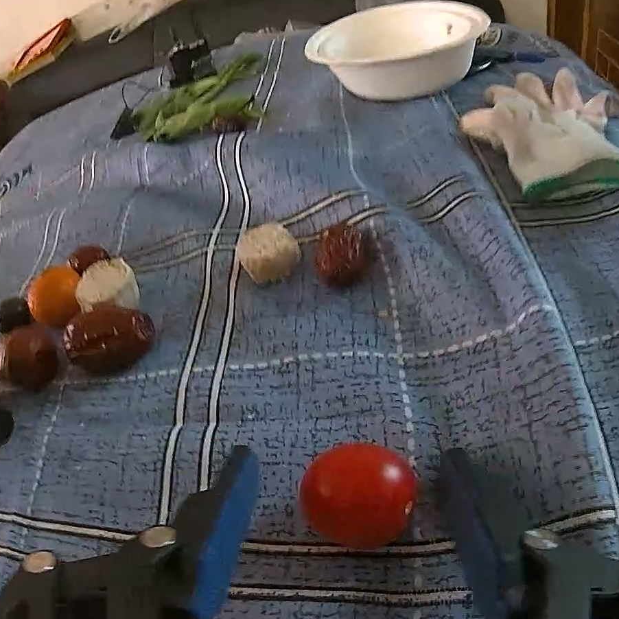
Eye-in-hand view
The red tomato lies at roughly 10.1 cm from the camera.
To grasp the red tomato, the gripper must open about 2.9 cm.
